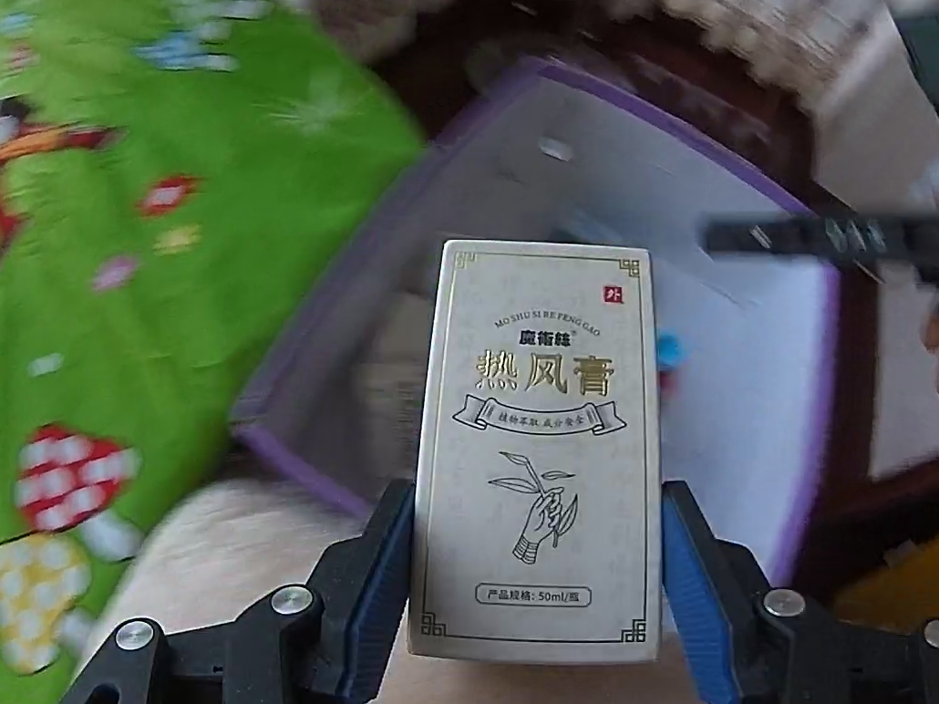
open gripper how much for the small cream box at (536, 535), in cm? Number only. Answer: 5.0
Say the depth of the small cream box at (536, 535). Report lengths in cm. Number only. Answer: 10.9
